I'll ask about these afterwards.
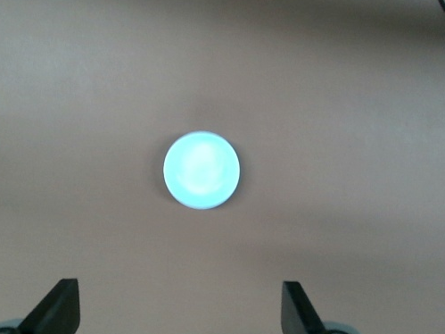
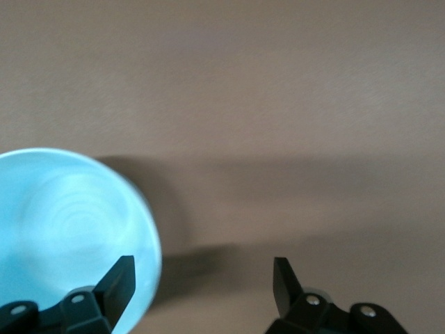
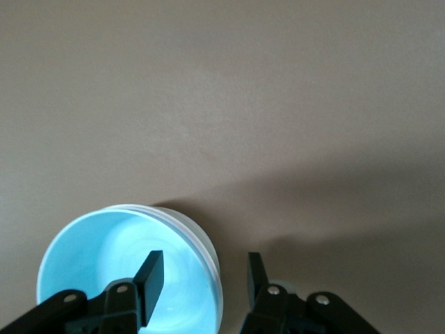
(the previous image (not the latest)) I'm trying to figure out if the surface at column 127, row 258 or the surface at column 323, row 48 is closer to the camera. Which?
The surface at column 127, row 258 is in front.
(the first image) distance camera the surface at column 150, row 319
610 millimetres from the camera.
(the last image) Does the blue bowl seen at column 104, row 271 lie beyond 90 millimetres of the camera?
yep
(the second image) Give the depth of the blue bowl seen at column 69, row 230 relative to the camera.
It's roughly 187 millimetres from the lens.
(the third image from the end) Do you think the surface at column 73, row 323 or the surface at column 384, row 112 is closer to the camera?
The surface at column 73, row 323 is the nearer one.
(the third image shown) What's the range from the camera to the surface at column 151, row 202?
The depth is 220 millimetres.
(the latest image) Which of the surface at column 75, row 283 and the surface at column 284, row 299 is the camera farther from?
The surface at column 75, row 283 is more distant.
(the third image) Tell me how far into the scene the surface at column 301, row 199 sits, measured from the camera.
That's 198 millimetres.
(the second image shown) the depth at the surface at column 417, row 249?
Close to 202 millimetres.
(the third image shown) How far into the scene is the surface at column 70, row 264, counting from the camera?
Estimated at 184 millimetres.
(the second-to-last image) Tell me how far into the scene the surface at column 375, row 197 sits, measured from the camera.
Around 197 millimetres.
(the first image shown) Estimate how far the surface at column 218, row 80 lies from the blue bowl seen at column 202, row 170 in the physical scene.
Close to 151 millimetres.
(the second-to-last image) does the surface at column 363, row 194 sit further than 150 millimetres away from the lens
yep
